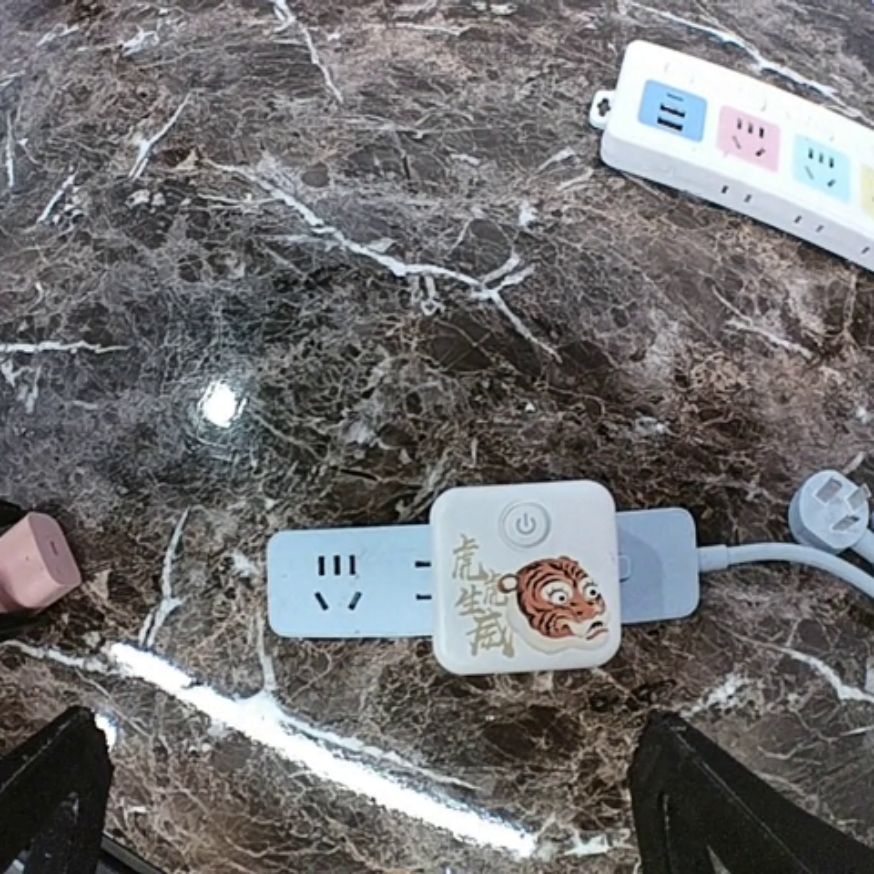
- Which direction, left or right from the camera's perspective, does the white power strip near [692, 126] travel if someone pushes it directly away from the white tiger adapter near [523, 554]?
- Right.
- Is the pixel column number of the white power strip near [692, 126] lower than that of the image's centre column?
- No.
- Scrolling through this picture from its upper end, which of the white power strip near [692, 126] or the white tiger adapter near [523, 554] do you come across first?
- The white power strip.
